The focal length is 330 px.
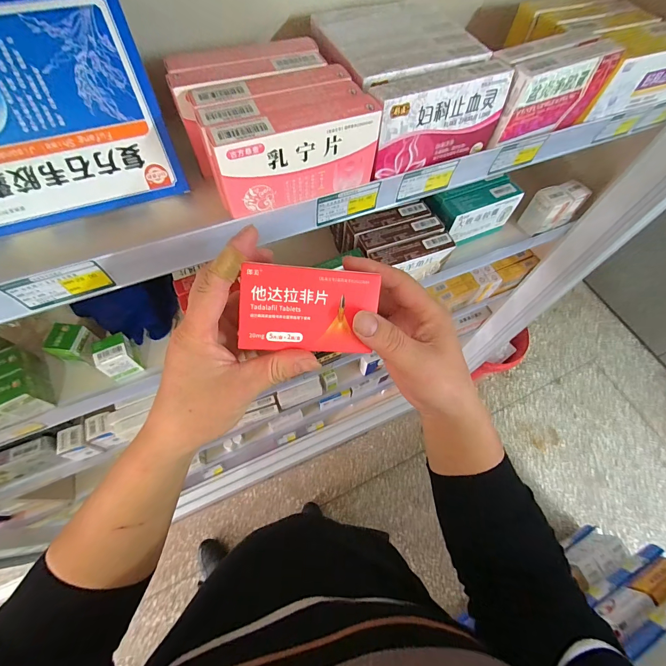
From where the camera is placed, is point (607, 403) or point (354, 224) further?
point (607, 403)

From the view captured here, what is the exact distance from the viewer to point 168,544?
1.208 metres

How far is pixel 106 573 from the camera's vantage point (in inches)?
9.42

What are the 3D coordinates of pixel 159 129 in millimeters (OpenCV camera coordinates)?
(-149, -175, 281)

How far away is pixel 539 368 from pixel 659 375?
0.659 m

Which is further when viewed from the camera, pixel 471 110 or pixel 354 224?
pixel 354 224

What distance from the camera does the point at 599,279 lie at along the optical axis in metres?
1.827

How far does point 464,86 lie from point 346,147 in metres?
0.123

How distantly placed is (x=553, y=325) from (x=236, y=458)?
1735 mm

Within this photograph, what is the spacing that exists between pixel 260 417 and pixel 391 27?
78.3 centimetres

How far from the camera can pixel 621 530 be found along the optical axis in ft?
4.658

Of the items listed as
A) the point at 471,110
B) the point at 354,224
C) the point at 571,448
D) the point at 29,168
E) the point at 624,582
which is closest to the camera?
the point at 29,168

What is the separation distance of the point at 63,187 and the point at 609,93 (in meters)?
0.565

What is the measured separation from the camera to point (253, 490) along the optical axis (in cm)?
131.0

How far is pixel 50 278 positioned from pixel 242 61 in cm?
25.0

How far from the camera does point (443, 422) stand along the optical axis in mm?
281

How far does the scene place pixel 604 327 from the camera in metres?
1.793

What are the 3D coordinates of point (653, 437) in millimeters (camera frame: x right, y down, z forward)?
(1600, 521, 1634)

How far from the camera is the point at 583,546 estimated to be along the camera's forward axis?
1.205 metres

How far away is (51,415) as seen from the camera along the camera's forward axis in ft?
1.450

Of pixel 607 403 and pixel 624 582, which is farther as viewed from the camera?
pixel 607 403

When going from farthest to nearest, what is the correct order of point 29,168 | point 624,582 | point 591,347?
point 591,347, point 624,582, point 29,168

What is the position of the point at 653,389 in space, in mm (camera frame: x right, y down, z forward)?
(1618, 284, 1650)
